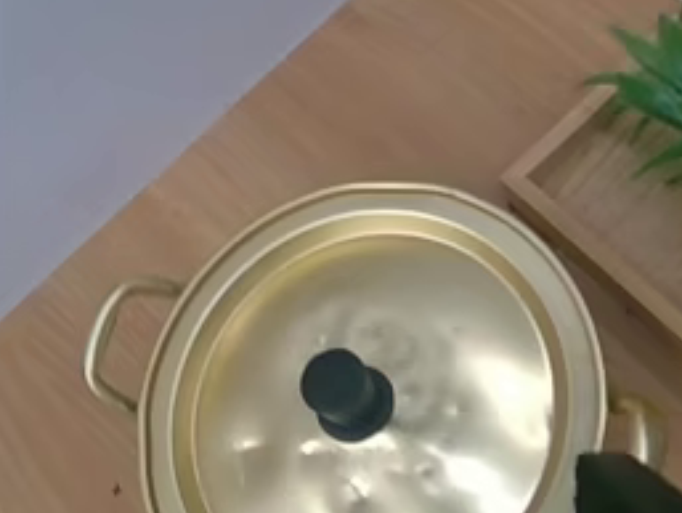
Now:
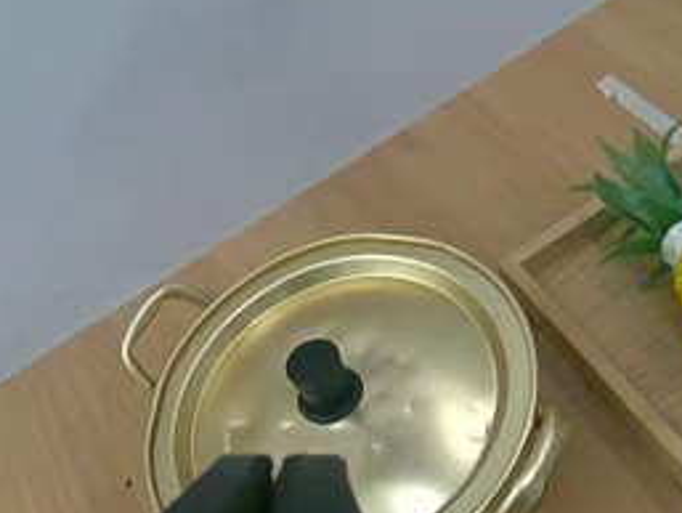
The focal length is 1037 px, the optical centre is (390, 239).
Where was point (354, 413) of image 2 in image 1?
[388, 424]
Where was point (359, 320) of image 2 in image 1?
[364, 299]
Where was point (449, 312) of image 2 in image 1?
[471, 273]
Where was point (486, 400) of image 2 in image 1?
[540, 381]
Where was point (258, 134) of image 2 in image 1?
[179, 49]
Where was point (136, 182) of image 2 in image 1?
[45, 137]
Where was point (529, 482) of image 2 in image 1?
hidden
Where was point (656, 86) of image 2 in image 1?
out of view
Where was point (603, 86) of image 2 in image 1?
out of view
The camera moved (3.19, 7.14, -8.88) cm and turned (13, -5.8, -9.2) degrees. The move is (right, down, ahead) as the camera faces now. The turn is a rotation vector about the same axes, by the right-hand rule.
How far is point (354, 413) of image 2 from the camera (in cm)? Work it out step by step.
Match in image 1: (388, 424)
Lens distortion: small
Corrected for the turn = (388, 424) rotated by (-13, 5.8, 9.2) degrees = (445, 688)
Disparity in y = 688 − 413 = 275 px
Pixels from centre = 688 − 239 = 449 px
Depth = (focal length × move down − pixels from centre × move ahead) / disparity = (1037 × 7.14 − 449 × (-8.88)) / 275 = (7404.18 − (-3987.12)) / 275 = 11391.3 / 275 = 41.4 cm
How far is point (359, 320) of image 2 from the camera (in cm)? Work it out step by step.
Match in image 1: (364, 299)
Lens distortion: small
Corrected for the turn = (364, 299) rotated by (-13, 5.8, 9.2) degrees = (441, 545)
Disparity in y = 545 − 320 = 225 px
Pixels from centre = 545 − 239 = 306 px
Depth = (focal length × move down − pixels from centre × move ahead) / disparity = (1037 × 7.14 − 306 × (-8.88)) / 225 = (7404.18 − (-2717.28)) / 225 = 10121.46 / 225 = 45.0 cm
